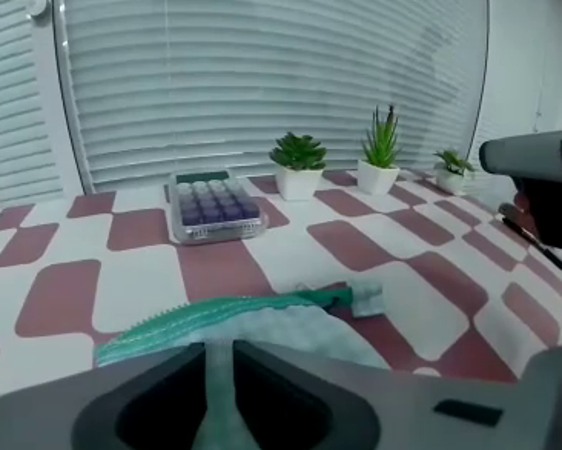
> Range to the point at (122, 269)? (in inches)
In camera coordinates, the point at (122, 269) has a depth of 6.4 inches.
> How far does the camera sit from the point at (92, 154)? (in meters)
The range from the camera to the point at (92, 154) is 0.263 meters.
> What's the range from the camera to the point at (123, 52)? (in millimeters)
The estimated depth of the point at (123, 52) from the camera is 224 millimeters.
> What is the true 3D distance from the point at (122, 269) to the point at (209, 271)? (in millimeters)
The direct distance between the point at (122, 269) and the point at (209, 271) works out to 77 millimeters.
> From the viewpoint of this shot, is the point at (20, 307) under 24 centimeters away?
yes
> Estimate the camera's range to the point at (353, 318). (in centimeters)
The z-distance from the camera to the point at (353, 318) is 16.6 centimeters.
